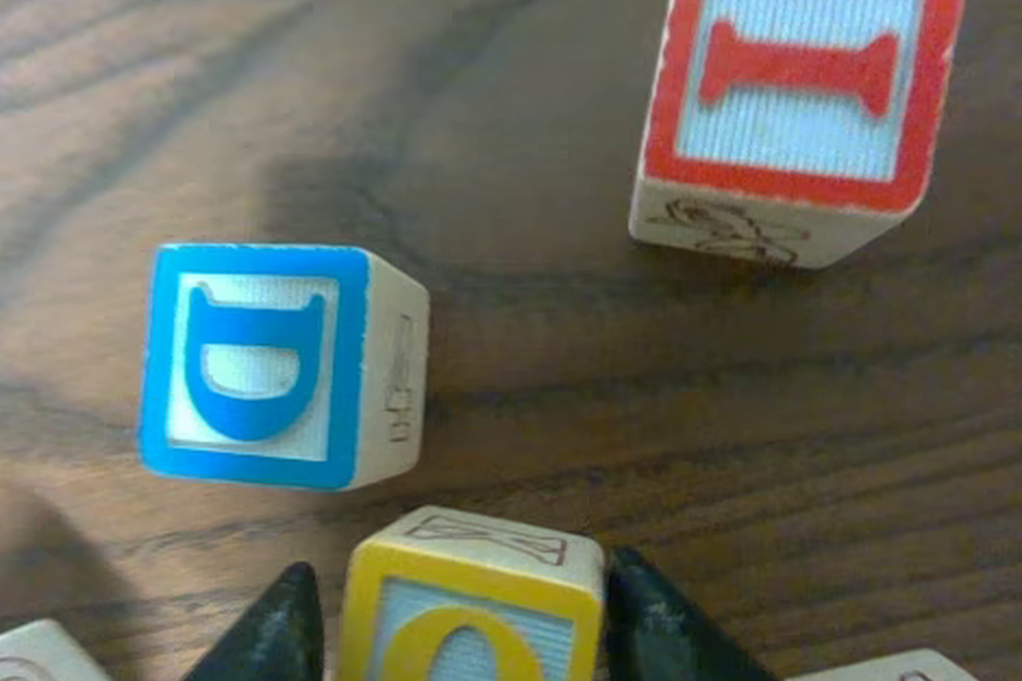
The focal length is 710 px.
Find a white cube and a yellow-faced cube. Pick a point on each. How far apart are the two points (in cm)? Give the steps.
White cube: at (285, 366), depth ≈ 8.8 cm
Yellow-faced cube: at (475, 590), depth ≈ 7.7 cm
Difference across the image ≈ 3.4 cm
Depth difference = 8.8 - 7.7 = 1.1 cm
Straight-line distance = √(difference across the image² + depth difference²) = √(3.4² + 1.1²) = 3.6 cm
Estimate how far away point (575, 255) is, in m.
0.11
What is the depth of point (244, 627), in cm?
7.6
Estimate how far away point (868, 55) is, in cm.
7.5
